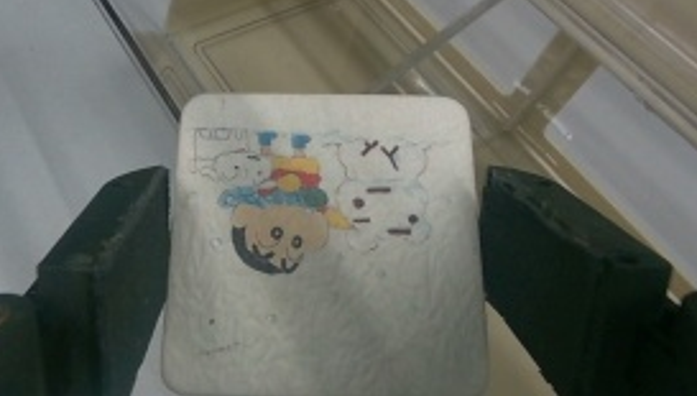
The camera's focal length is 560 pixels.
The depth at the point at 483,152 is 26 centimetres.
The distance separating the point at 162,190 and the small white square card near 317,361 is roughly 4 centimetres.
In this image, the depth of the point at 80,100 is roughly 23 centimetres.
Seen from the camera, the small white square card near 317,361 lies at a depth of 8 centimetres.
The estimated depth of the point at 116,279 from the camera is 7 centimetres.
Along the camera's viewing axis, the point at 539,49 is 32 centimetres out.
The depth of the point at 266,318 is 8 centimetres.
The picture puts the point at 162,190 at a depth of 8 centimetres.
